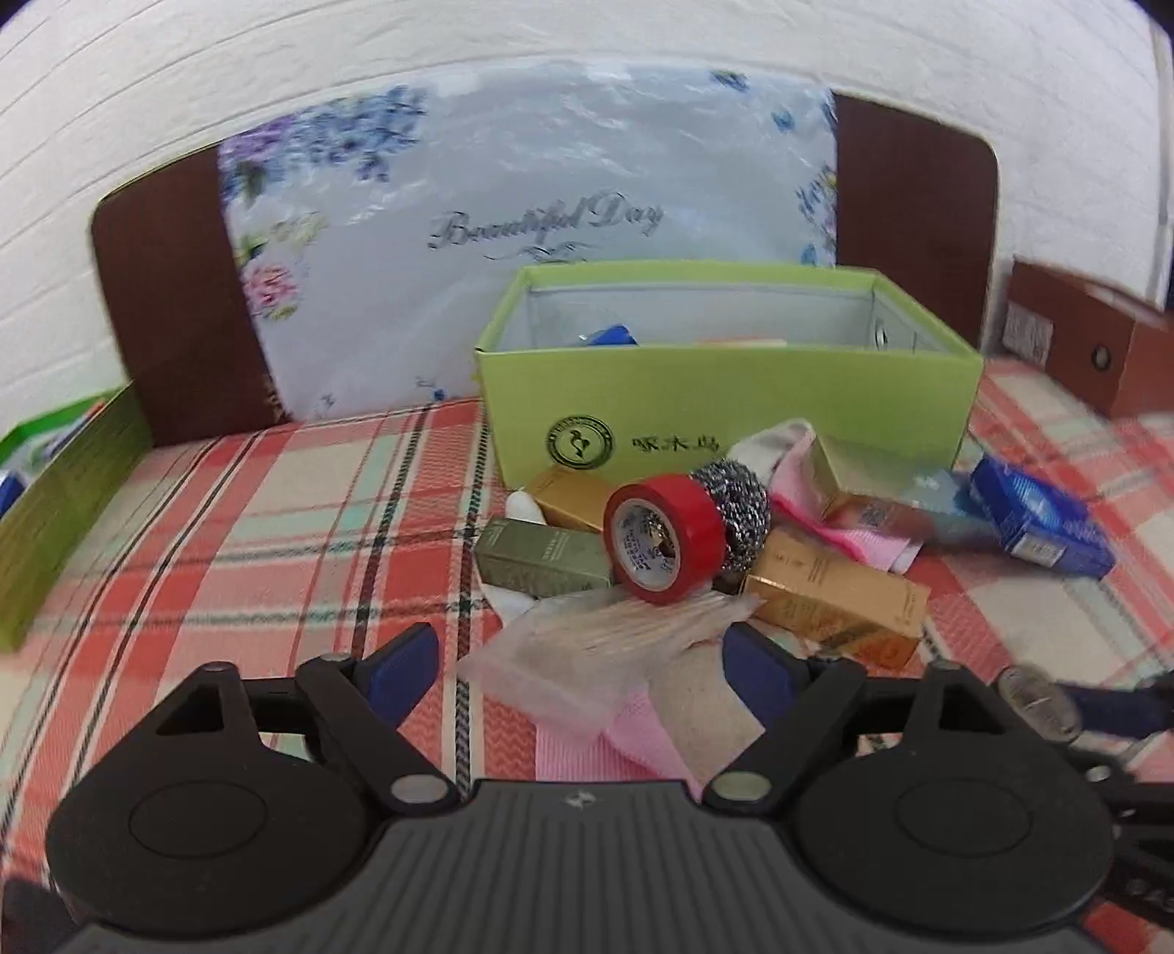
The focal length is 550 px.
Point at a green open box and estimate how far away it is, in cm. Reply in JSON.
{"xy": [726, 381], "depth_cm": 25.8}
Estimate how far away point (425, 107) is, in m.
0.304
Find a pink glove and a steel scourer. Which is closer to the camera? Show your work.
Pink glove: at (608, 737), depth ≈ 17.5 cm
Steel scourer: at (738, 506), depth ≈ 21.3 cm
Comparison: 17.5 < 21.3
Answer: pink glove
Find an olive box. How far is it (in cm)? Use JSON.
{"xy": [543, 562], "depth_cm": 22.2}
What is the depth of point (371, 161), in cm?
32.0
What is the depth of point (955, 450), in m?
0.273
